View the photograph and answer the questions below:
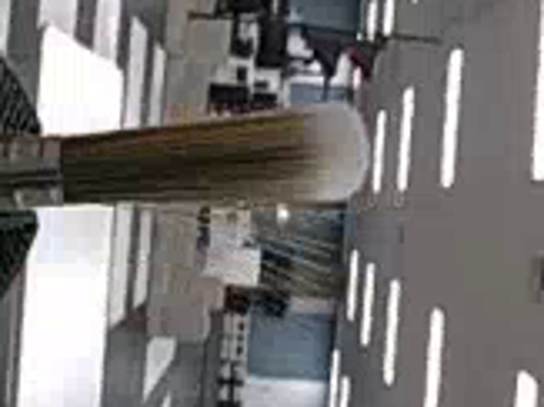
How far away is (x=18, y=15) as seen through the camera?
2.949 meters

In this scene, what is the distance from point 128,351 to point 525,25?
4059 millimetres

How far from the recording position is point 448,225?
21.961 ft

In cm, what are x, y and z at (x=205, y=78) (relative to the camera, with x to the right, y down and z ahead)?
(-76.4, -143.7, 824.6)

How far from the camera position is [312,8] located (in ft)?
38.325

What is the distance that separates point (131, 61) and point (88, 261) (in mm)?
3872

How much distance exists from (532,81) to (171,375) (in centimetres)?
608.2

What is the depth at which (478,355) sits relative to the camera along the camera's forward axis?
5442 millimetres

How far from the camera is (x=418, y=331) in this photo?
7648 millimetres

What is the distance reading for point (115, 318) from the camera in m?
5.630

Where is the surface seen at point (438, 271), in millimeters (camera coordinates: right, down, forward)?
(1588, 649, 6944)

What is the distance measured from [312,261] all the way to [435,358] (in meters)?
5.717

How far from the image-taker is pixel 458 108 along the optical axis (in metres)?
6.627

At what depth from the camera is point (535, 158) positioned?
449.1cm

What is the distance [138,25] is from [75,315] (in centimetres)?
412.5

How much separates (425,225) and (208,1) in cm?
320.6

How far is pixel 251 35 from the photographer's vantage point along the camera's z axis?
30.603 feet

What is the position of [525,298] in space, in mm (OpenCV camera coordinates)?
(1572, 589, 4521)
